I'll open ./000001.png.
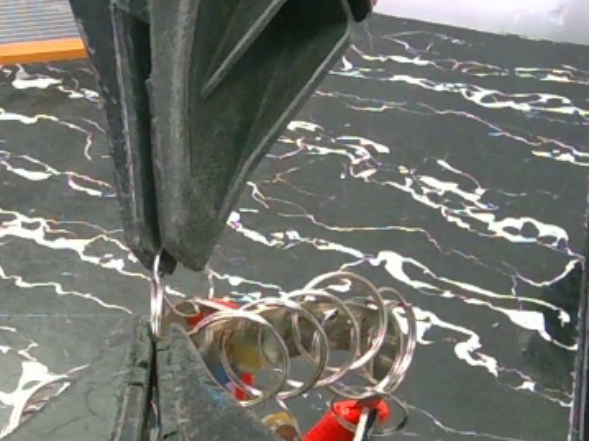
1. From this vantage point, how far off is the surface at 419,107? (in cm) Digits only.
56.2
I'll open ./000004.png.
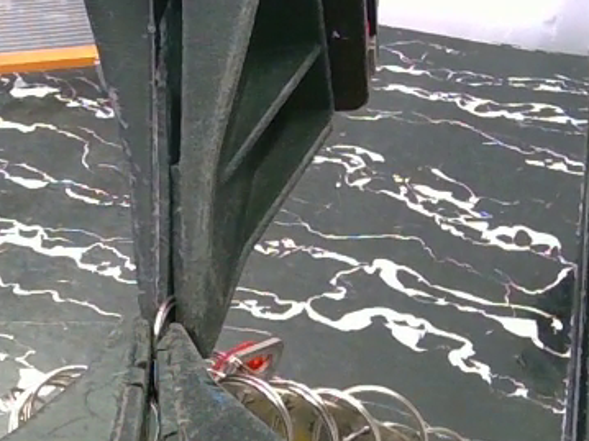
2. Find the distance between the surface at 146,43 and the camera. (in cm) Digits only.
14.0
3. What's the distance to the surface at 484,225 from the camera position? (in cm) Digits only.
46.9
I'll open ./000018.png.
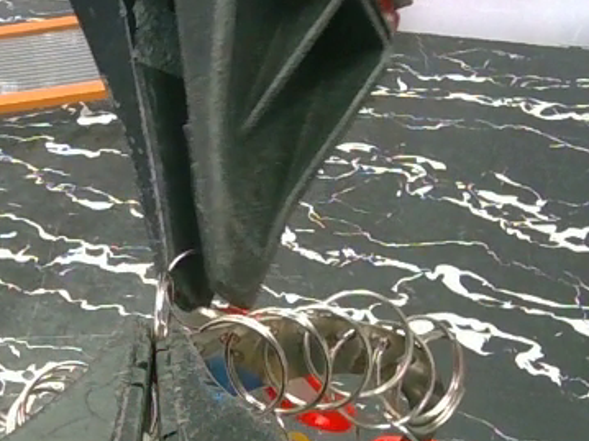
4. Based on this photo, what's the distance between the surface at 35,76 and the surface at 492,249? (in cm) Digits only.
43.5
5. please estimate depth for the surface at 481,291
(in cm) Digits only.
41.9
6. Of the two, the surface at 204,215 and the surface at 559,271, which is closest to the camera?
surface at 204,215
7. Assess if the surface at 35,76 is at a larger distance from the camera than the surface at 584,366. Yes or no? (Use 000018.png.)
Yes
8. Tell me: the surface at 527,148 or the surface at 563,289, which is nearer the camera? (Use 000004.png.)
surface at 563,289
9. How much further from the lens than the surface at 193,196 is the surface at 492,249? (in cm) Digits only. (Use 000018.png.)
29.3
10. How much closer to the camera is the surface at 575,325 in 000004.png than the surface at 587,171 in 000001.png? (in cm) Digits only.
10.4
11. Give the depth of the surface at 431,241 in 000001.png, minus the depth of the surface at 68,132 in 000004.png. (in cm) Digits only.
-6.8
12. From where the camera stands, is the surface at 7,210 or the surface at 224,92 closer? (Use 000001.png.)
surface at 224,92
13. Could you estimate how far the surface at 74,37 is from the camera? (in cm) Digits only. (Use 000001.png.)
60.2
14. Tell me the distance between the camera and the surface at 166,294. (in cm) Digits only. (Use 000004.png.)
14.5
